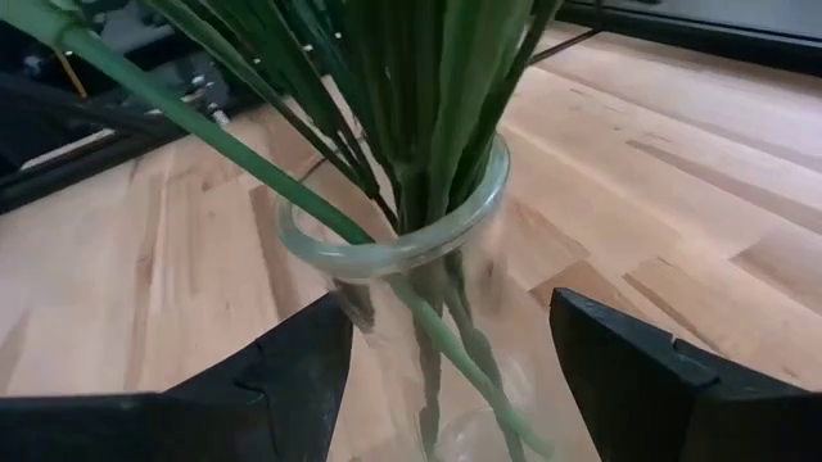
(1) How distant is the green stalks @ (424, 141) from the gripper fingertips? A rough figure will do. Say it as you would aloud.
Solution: Five centimetres
